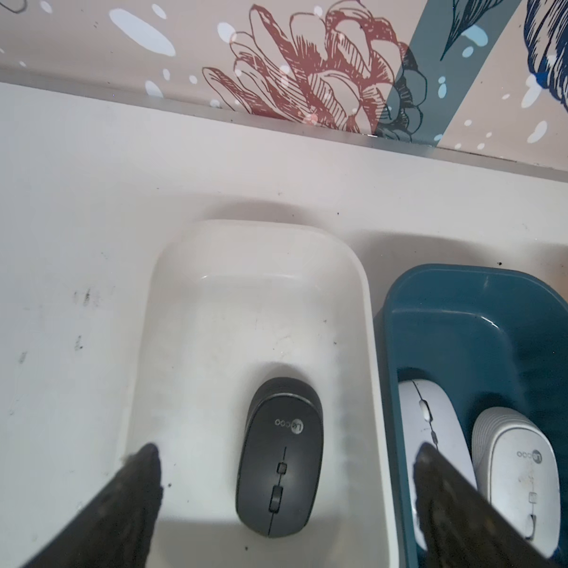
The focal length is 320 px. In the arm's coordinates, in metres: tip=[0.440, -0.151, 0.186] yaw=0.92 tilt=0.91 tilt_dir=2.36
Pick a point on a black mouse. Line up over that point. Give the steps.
Black mouse: at (279, 470)
Where the gripper would land: (253, 445)
Error right in the image ≈ 0.019 m
Error up in the image ≈ -0.015 m
Image right, in the arm's axes = (cos(yaw), sin(yaw)) = (cos(0.92), sin(0.92)) = (0.606, 0.796)
Image up, in the arm's axes = (-sin(yaw), cos(yaw)) = (-0.796, 0.606)
Move = error right · image right + error up · image up = 0.019 · (0.606, 0.796) + (-0.015) · (-0.796, 0.606) = (0.023, 0.006) m
New position = tip + move = (0.440, -0.151) + (0.023, 0.006) = (0.463, -0.145) m
Length of the move = √(0.023² + 0.006²) = 0.024 m
Lined up already (within 0.02 m)? 0.024 ≥ 0.02, so no
